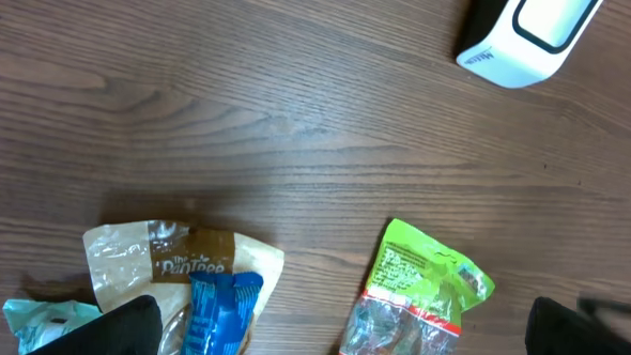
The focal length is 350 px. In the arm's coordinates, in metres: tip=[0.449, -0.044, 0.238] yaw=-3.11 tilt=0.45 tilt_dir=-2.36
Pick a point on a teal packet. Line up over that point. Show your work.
Teal packet: at (41, 321)
Where the gripper would land: (250, 190)
Gap right in the picture ≈ -0.159 m
Gap up in the picture ≈ -0.089 m
Picture right, in the arm's axes = (cos(yaw), sin(yaw)) = (cos(-3.11), sin(-3.11)) = (-1.000, -0.032)
Picture up, in the arm's axes = (-sin(yaw), cos(yaw)) = (0.032, -1.000)
Move = gap right · picture right + gap up · picture up = -0.159 · (-1.000, -0.032) + (-0.089) · (0.032, -1.000) = (0.156, 0.094) m
Goal = tip + move = (0.449, -0.044) + (0.156, 0.094) = (0.605, 0.050) m
Distance to move = √(0.156² + 0.094²) = 0.182 m
Already lined up (within 0.02 m)? 0.182 ≥ 0.02, so no
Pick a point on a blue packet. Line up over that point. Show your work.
Blue packet: at (224, 292)
Where the gripper would land: (250, 190)
Gap right in the picture ≈ -0.028 m
Gap up in the picture ≈ -0.071 m
Picture right, in the arm's axes = (cos(yaw), sin(yaw)) = (cos(-3.11), sin(-3.11)) = (-1.000, -0.032)
Picture up, in the arm's axes = (-sin(yaw), cos(yaw)) = (0.032, -1.000)
Move = gap right · picture right + gap up · picture up = -0.028 · (-1.000, -0.032) + (-0.071) · (0.032, -1.000) = (0.026, 0.072) m
Goal = tip + move = (0.449, -0.044) + (0.026, 0.072) = (0.475, 0.028) m
Distance to move = √(0.026² + 0.072²) = 0.077 m
Already lined up (within 0.02 m)? 0.077 ≥ 0.02, so no
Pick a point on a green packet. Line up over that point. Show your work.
Green packet: at (426, 284)
Where the gripper would land: (250, 190)
Gap right in the picture ≈ 0.187 m
Gap up in the picture ≈ -0.114 m
Picture right, in the arm's axes = (cos(yaw), sin(yaw)) = (cos(-3.11), sin(-3.11)) = (-1.000, -0.032)
Picture up, in the arm's axes = (-sin(yaw), cos(yaw)) = (0.032, -1.000)
Move = gap right · picture right + gap up · picture up = 0.187 · (-1.000, -0.032) + (-0.114) · (0.032, -1.000) = (-0.191, 0.108) m
Goal = tip + move = (0.449, -0.044) + (-0.191, 0.108) = (0.258, 0.064) m
Distance to move = √((-0.191)² + 0.108²) = 0.219 m
Already lined up (within 0.02 m)? 0.219 ≥ 0.02, so no
